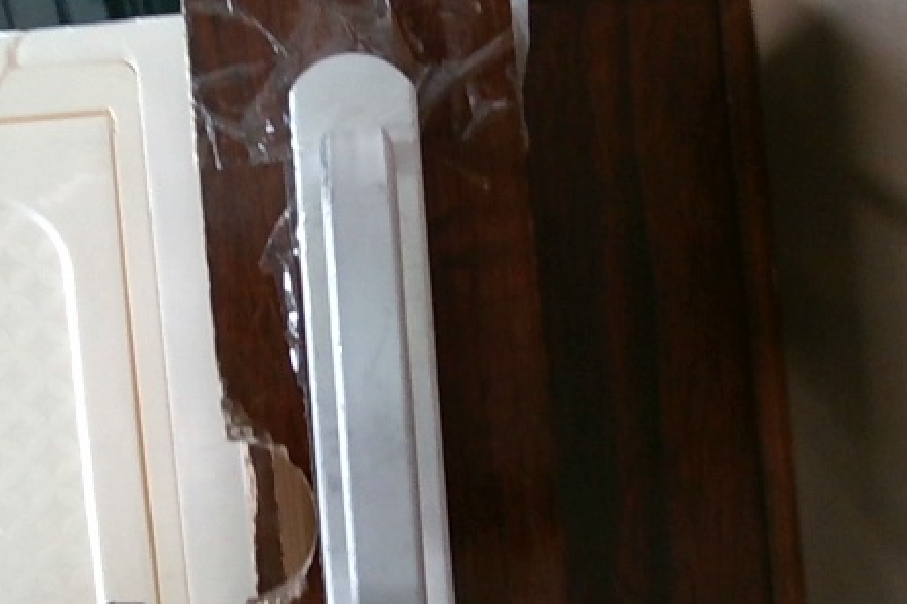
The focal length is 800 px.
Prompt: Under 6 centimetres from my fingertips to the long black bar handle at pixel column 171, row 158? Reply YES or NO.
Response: Not visible

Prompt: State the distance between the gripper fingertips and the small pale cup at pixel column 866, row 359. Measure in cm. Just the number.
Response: Small pale cup not found

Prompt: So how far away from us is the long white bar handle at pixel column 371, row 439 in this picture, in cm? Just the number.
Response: 15.7

